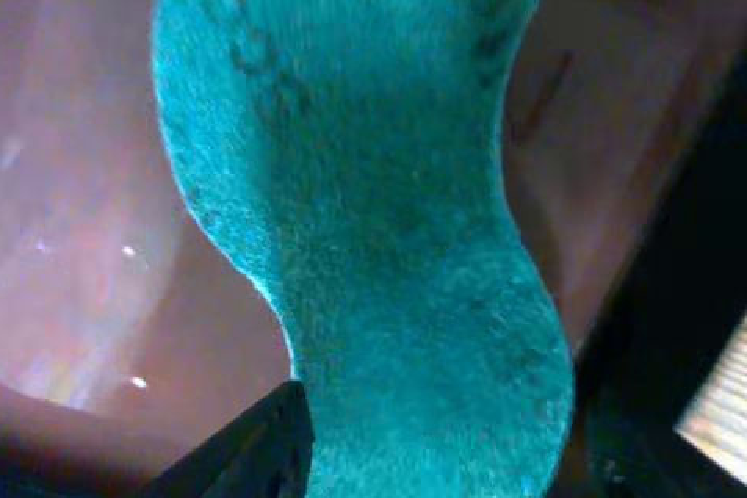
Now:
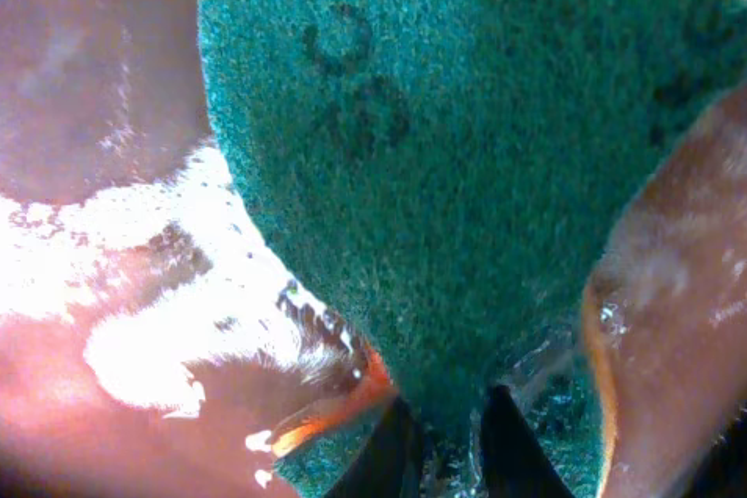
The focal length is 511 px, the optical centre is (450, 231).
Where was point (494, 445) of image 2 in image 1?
on the gripper
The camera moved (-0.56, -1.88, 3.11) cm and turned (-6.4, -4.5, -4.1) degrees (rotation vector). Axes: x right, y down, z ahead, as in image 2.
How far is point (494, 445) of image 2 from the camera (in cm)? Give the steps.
Same point in image 1: it moves with the camera, so can't triangulate
Depth ≈ 6.9 cm
